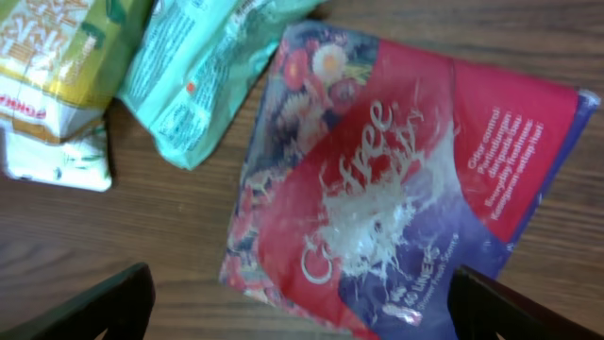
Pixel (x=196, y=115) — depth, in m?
0.164 meters
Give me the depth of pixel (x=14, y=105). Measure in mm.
138 millimeters
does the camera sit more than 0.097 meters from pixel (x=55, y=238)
yep
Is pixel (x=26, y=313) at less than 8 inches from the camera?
nope
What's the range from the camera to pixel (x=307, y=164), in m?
0.124 meters
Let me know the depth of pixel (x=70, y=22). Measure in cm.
13.8 centimeters
